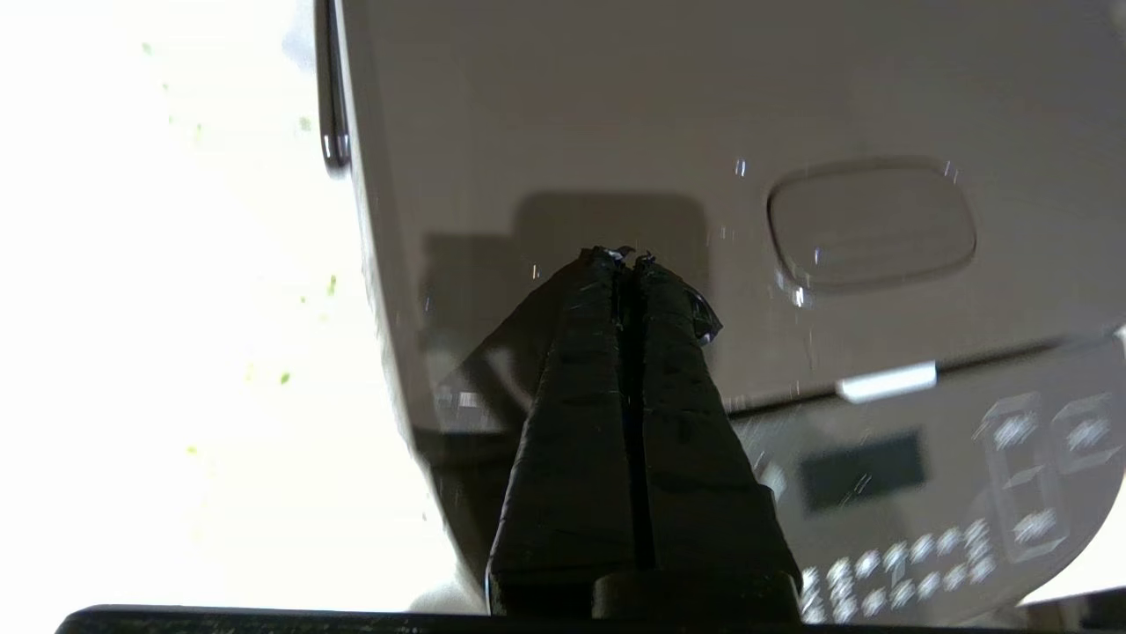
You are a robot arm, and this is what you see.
Input: Looking at the oblong latch button, how wide is it in centimetres?
Output: ~3.7 centimetres
Input: Depth reading at the oblong latch button in centimetres?
Output: ~16.3 centimetres
